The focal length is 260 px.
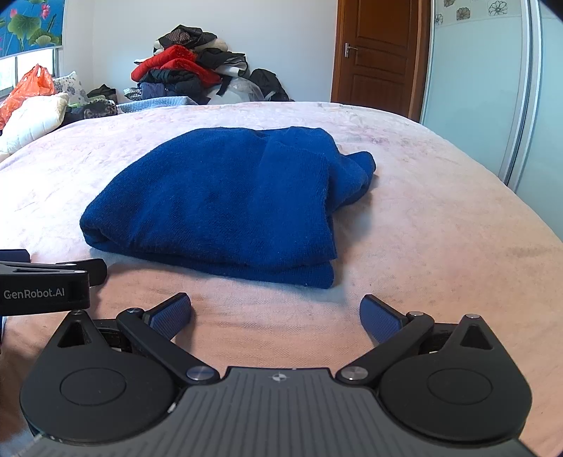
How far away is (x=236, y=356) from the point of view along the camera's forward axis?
0.115 meters

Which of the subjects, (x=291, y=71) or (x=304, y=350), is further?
(x=291, y=71)

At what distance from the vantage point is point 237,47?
1966mm

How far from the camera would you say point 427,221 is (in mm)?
222

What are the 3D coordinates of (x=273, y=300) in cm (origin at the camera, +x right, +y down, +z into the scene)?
(-0.2, 3.8, 14.6)

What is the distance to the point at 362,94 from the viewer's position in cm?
215.0

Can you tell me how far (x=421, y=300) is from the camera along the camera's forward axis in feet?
0.478

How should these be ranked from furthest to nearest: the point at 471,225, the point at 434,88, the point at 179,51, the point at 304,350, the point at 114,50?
the point at 114,50, the point at 179,51, the point at 434,88, the point at 471,225, the point at 304,350

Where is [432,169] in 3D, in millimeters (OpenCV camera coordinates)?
(233, -97, 336)

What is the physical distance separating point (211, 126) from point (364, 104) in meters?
2.232

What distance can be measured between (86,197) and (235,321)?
9.23 inches

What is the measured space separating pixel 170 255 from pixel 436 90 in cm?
145.5

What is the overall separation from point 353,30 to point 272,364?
2.638m

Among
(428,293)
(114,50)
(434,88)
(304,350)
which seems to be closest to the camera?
(304,350)

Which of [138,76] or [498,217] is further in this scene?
[138,76]

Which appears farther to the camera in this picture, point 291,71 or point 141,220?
point 291,71

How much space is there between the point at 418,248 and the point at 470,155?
3.186 ft

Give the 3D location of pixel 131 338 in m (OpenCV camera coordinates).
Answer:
(-0.046, 0.033, 0.069)

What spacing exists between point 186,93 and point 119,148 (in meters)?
1.505

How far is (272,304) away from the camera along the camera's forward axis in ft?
0.470

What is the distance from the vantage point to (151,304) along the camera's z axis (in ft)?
0.444

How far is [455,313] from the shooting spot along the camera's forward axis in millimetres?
135

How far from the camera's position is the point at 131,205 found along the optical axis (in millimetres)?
166
